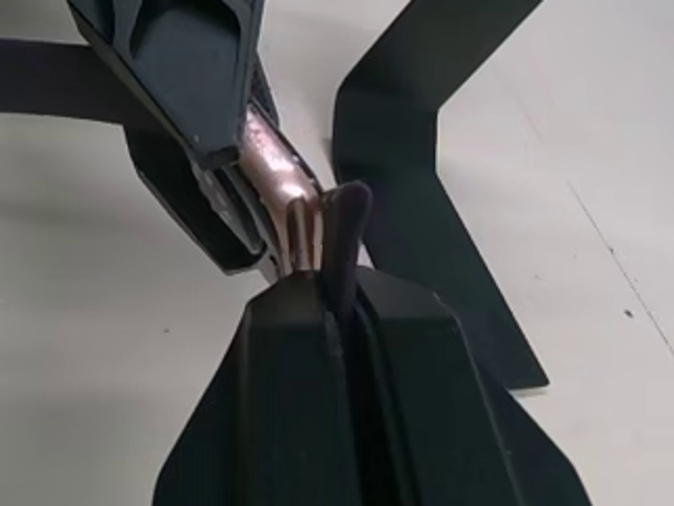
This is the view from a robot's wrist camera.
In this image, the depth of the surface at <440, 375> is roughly 0.072 m.
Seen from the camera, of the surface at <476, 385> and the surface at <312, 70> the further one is the surface at <312, 70>.
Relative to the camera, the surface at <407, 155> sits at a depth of 0.316 m.
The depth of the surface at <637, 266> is 0.380 m.
